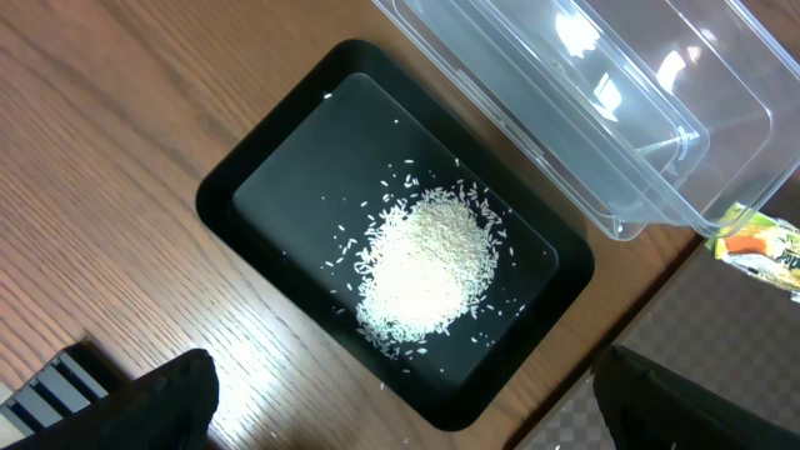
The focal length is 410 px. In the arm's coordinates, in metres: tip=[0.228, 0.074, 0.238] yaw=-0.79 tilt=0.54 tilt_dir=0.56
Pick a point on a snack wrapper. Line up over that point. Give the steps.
Snack wrapper: pixel (759, 250)
Spot straight below the gripper: (362, 284)
Gap right in the image ≈ 0.351 m
Gap up in the image ≈ 0.031 m
Image right, in the arm's axes = (cos(yaw), sin(yaw)) = (cos(-0.79), sin(-0.79)) = (0.704, -0.710)
Image up, in the arm's axes = (-sin(yaw), cos(yaw)) = (0.710, 0.704)
Move = gap right · image right + gap up · image up = 0.351 · (0.704, -0.710) + 0.031 · (0.710, 0.704) = (0.269, -0.227) m
Goal = tip + move = (0.228, 0.074) + (0.269, -0.227) = (0.497, -0.153) m
Distance to move = √(0.269² + (-0.227)²) = 0.352 m
Lined up before moving (within 0.02 m)? 0.352 ≥ 0.02, so no
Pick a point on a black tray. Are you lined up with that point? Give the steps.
Black tray: pixel (356, 123)
Spot straight below the gripper: (362, 284)
Gap right in the image ≈ -0.007 m
Gap up in the image ≈ 0.138 m
Image right, in the arm's axes = (cos(yaw), sin(yaw)) = (cos(-0.79), sin(-0.79)) = (0.704, -0.710)
Image up, in the arm's axes = (-sin(yaw), cos(yaw)) = (0.710, 0.704)
Move = gap right · image right + gap up · image up = -0.007 · (0.704, -0.710) + 0.138 · (0.710, 0.704) = (0.093, 0.102) m
Goal = tip + move = (0.228, 0.074) + (0.093, 0.102) = (0.321, 0.176) m
Distance to move = √(0.093² + 0.102²) = 0.138 m
Lined up (within 0.02 m)? 0.138 ≥ 0.02, so no
